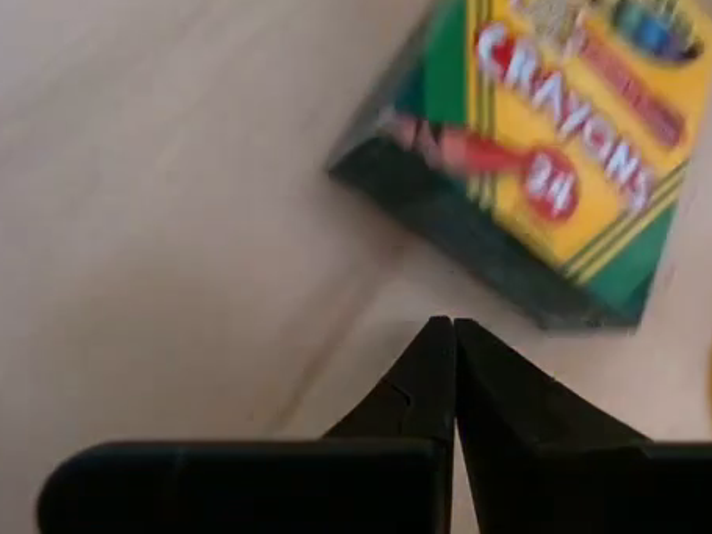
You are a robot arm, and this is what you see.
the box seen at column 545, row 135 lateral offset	Right by 1.7 cm.
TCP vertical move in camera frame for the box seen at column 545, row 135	Up.
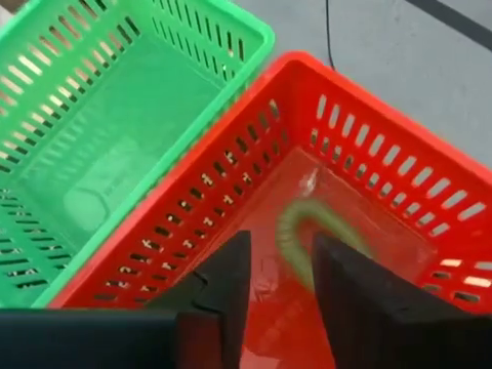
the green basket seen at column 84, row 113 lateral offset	Left by 11.6 cm.
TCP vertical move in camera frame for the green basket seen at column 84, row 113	Up.
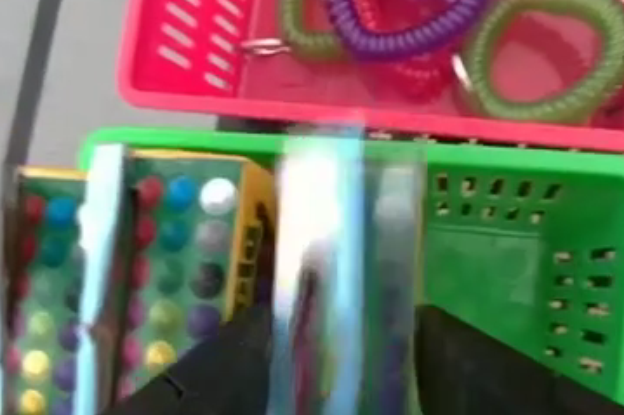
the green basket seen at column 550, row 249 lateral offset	Right by 6.9 cm.
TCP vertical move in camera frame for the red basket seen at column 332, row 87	Up.
